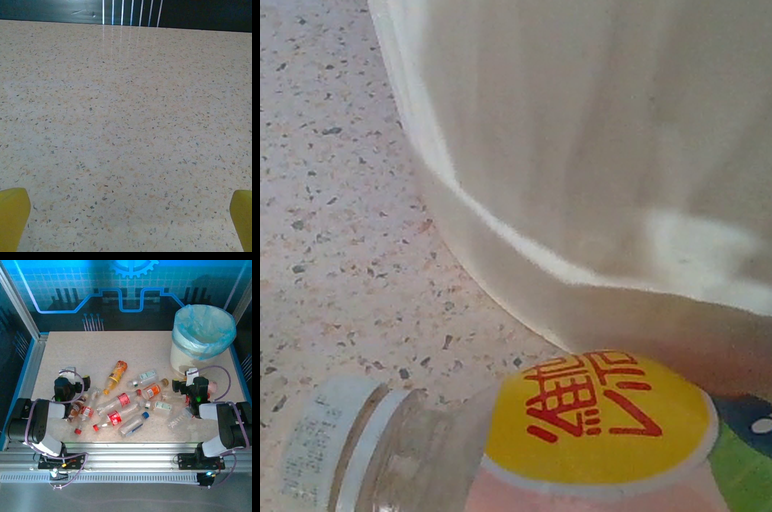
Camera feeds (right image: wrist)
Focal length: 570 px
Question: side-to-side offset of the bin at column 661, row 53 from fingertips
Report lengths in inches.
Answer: Right: 0.7 inches

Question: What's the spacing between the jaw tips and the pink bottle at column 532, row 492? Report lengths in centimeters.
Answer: Roughly 1.5 centimeters

